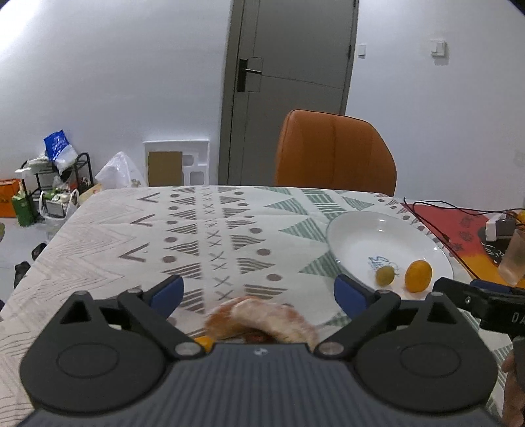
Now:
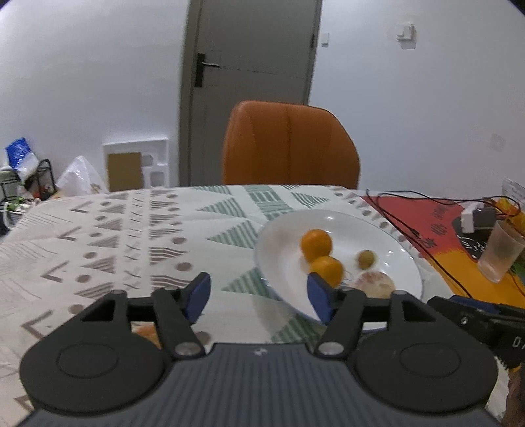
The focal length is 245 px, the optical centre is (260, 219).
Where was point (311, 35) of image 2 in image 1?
[348, 46]
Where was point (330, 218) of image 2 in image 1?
[382, 221]
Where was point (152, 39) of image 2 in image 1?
[195, 43]
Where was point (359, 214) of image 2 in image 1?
[400, 218]
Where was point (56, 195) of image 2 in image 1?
[93, 188]
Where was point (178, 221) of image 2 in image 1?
[250, 215]
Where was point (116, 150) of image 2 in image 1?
[157, 148]
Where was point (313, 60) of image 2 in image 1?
[350, 71]
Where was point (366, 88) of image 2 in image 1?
[401, 101]
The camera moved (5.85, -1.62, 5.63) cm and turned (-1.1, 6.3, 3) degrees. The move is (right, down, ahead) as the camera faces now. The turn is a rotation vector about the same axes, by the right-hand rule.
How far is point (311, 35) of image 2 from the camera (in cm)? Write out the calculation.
Same point in image 1: (348, 46)
Lens distortion: too large to triangulate
Estimated depth ≈ 132.5 cm
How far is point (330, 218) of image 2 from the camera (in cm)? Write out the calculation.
Same point in image 1: (382, 221)
Lens distortion: too large to triangulate
Estimated depth ≈ 34.2 cm
